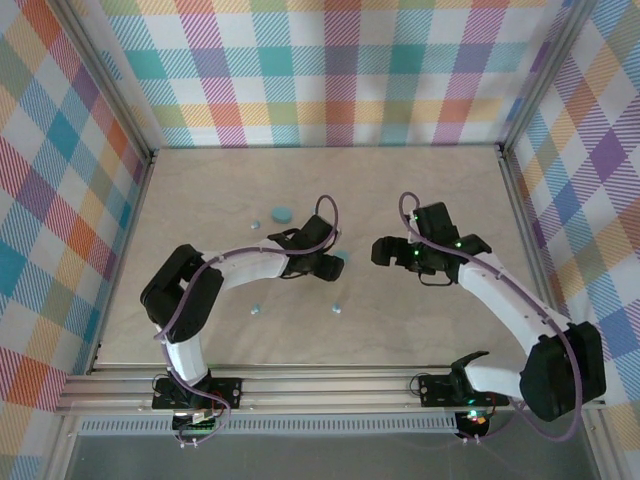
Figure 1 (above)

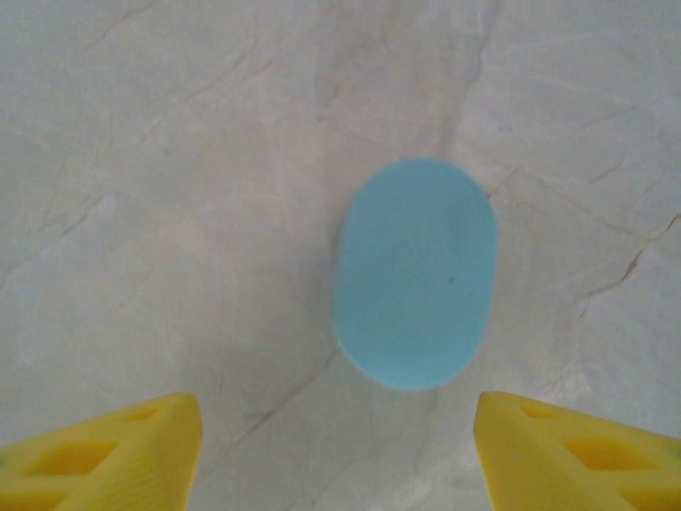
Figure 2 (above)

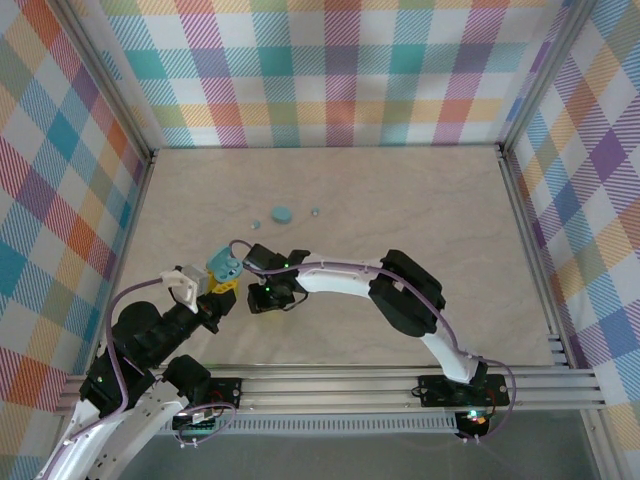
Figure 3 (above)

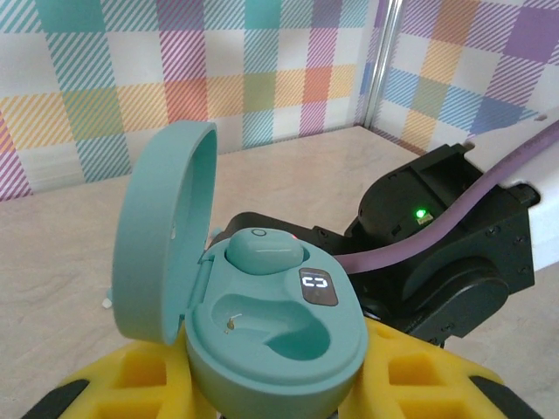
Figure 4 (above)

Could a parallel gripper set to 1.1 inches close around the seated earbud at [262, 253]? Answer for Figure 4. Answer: Yes
